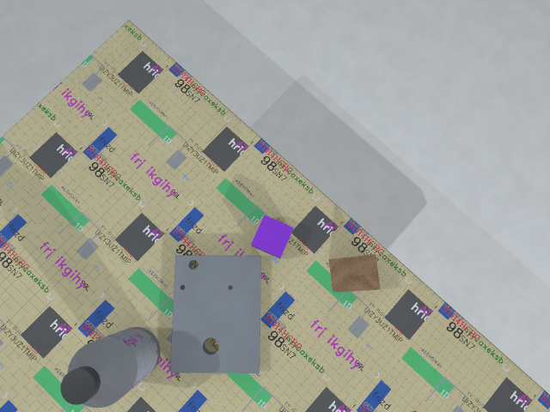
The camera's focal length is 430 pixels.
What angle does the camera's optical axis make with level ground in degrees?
81°

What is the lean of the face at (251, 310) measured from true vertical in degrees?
90°

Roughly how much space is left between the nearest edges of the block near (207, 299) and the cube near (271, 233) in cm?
0.8 centimetres

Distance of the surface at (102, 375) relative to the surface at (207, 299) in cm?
16.5 centimetres

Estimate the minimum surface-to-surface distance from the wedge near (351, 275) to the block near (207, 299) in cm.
9.0 centimetres

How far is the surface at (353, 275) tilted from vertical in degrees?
47°

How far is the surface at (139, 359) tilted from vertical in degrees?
0°

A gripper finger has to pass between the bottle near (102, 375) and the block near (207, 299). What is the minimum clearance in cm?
1.7 centimetres

